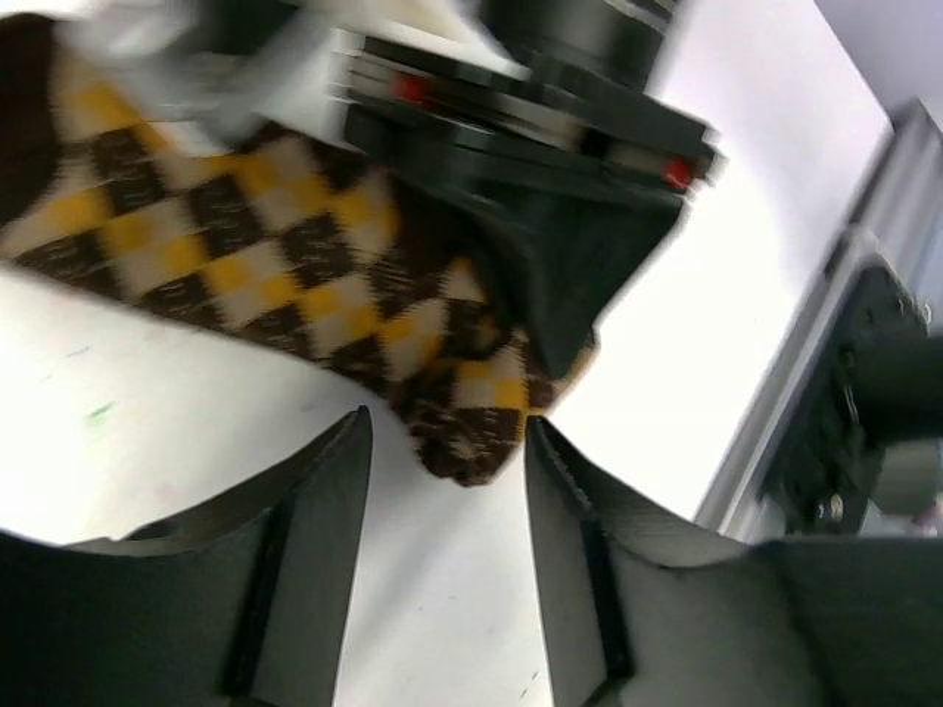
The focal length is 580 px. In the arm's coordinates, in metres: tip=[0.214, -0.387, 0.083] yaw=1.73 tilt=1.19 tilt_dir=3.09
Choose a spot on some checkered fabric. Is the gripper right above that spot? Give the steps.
Checkered fabric: at (283, 243)
Where the gripper would land: (362, 448)
Gap right in the image ~ -0.037 m
Gap up in the image ~ 0.067 m
Image right, in the arm's axes = (cos(yaw), sin(yaw)) = (cos(1.73), sin(1.73)) = (-0.159, 0.987)
Image up, in the arm's axes = (-sin(yaw), cos(yaw)) = (-0.987, -0.159)
Move = gap right * image right + gap up * image up = -0.037 * (-0.159, 0.987) + 0.067 * (-0.987, -0.159) = (-0.060, -0.047) m
New position = tip + move = (0.214, -0.387) + (-0.060, -0.047) = (0.154, -0.434) m
Length of the move = sqrt((-0.060)**2 + (-0.047)**2) = 0.076 m
Lined up (within 0.02 m)? 0.076 >= 0.02, so no
